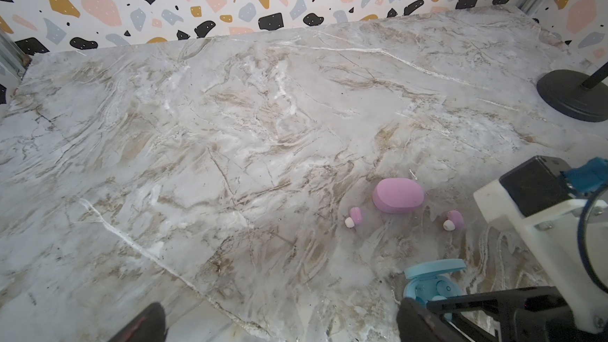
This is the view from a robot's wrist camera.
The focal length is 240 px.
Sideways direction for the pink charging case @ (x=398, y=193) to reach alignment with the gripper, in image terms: left.
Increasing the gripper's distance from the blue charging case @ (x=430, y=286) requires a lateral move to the left.
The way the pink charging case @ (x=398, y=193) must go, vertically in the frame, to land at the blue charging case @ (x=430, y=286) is down.
